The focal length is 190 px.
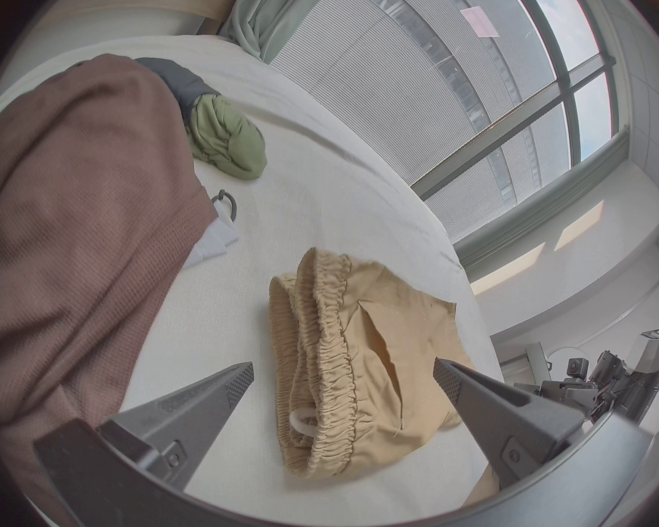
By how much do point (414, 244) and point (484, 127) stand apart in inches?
50.78

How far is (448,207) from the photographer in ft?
4.568

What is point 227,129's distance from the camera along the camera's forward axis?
182mm

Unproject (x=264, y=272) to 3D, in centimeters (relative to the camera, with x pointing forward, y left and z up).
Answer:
(17.7, 6.1, -0.8)

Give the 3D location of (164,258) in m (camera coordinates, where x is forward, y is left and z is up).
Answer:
(0.102, 0.106, 0.004)

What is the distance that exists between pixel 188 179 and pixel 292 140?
278 mm

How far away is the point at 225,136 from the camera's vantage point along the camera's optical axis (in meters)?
0.185

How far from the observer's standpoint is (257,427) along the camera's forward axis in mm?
103

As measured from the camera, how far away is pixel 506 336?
1.461 metres

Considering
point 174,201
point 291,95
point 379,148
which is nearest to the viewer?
point 174,201

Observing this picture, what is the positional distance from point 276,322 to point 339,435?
9.1 centimetres

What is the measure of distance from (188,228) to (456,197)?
1.700 m

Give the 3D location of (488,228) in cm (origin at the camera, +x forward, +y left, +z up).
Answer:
(142.7, -144.2, 33.2)

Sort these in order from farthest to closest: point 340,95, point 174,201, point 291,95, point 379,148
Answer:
point 379,148 → point 340,95 → point 291,95 → point 174,201

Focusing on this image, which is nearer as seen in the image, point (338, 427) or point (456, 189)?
point (338, 427)

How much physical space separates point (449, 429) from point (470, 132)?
1.609 metres

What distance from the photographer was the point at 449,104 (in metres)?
0.855

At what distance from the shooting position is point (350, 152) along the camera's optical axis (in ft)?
1.858

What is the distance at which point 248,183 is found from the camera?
217mm

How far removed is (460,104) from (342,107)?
0.763m

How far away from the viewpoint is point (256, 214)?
20.4cm

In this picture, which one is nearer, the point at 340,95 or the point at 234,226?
the point at 234,226

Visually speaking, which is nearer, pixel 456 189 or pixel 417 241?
pixel 417 241
